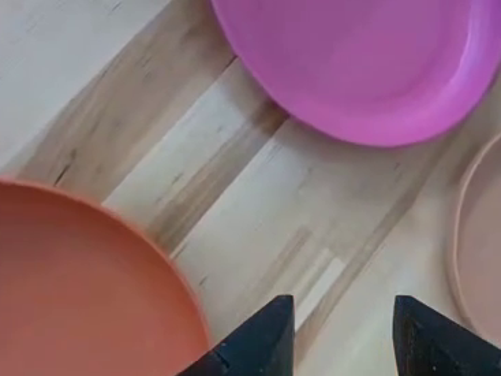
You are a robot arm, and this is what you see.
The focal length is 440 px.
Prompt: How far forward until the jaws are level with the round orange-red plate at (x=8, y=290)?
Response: 96 millimeters

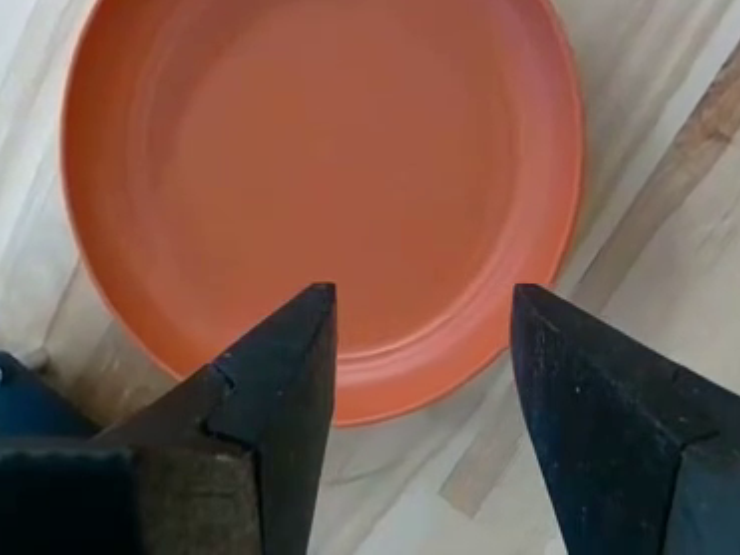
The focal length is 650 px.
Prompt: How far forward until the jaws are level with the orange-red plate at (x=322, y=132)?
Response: 151 millimeters

